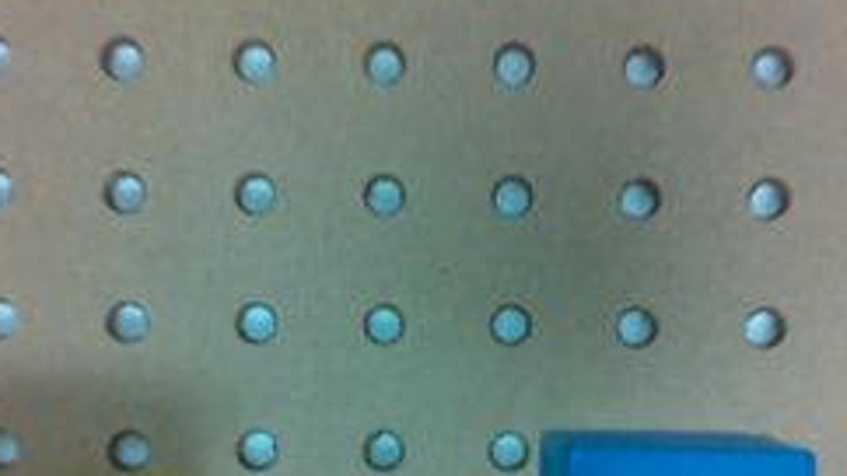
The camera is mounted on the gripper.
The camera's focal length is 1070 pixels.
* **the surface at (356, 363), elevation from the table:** 0cm
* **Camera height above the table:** 21cm
